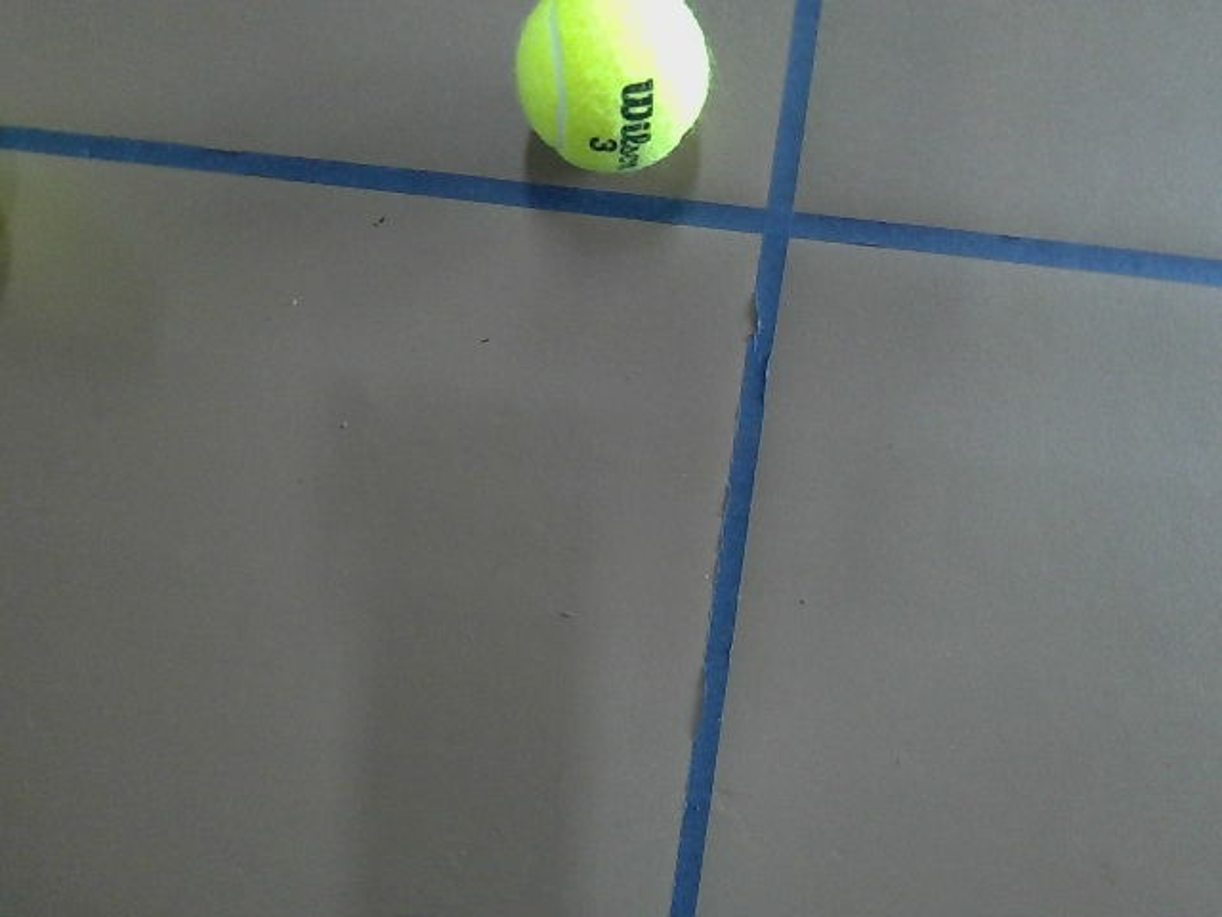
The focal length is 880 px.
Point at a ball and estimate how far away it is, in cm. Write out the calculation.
Location: (613, 71)
Opposite edges: (518, 85), (707, 85)
Size in pixels = 707 − 518 = 189 px
Physical size ≈ 6.6 cm
Distance = focal length × physical size / size in pixels = 880 × 6.6 / 189 = 30.7 cm
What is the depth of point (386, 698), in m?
0.36
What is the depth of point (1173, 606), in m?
0.34
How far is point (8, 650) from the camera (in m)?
0.37
